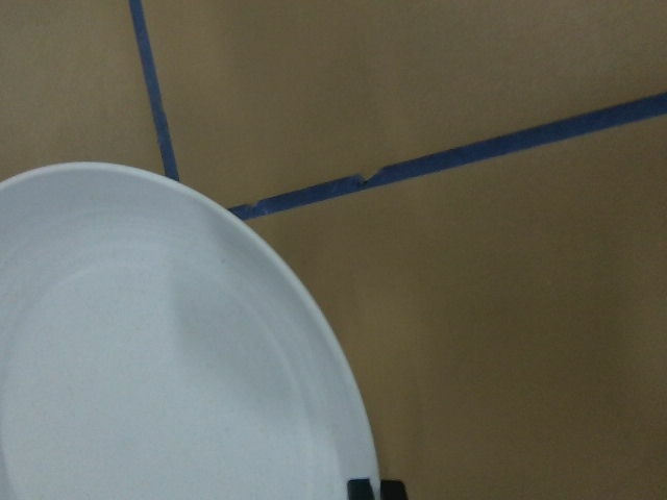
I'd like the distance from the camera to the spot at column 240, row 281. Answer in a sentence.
In this image, the depth of the spot at column 240, row 281 is roughly 18.2 centimeters.
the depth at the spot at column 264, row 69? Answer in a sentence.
As far as I can tell, the spot at column 264, row 69 is 29.6 centimeters from the camera.
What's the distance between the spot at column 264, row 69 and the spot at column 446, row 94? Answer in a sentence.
The spot at column 264, row 69 and the spot at column 446, row 94 sit about 11.3 centimeters from each other.
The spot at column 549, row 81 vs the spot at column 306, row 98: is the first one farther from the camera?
No
